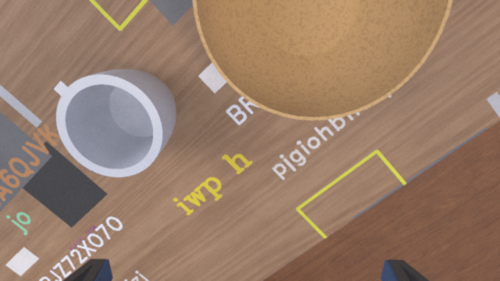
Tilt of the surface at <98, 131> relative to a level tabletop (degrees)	84
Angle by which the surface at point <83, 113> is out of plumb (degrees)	3
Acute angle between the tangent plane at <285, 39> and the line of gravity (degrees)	90
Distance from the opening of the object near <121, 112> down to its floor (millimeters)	35
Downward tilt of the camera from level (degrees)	69
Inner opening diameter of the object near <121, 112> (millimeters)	39
